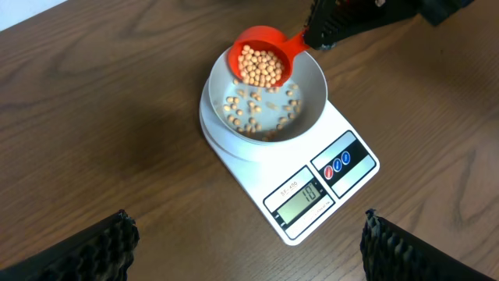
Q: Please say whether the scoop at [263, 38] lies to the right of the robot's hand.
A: Yes
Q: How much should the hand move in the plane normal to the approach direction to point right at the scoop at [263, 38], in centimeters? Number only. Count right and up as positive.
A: (1.2, 5.4)
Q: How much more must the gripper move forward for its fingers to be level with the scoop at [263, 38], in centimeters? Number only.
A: 17.1
